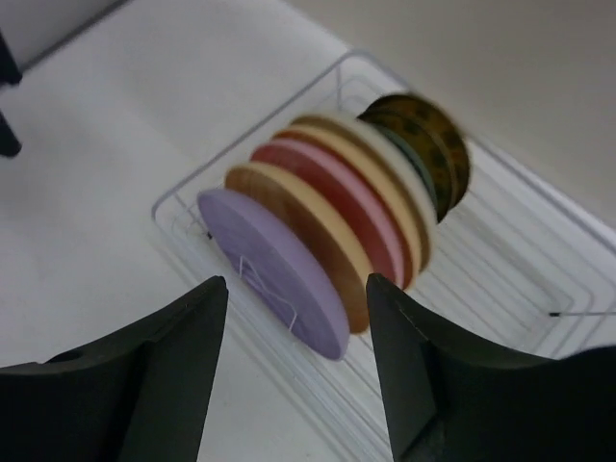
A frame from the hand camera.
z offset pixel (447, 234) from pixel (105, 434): 0.404m
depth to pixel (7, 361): 0.419m
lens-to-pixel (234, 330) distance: 0.431m
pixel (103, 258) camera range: 0.455m
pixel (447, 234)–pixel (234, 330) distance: 0.279m
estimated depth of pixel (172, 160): 0.495m
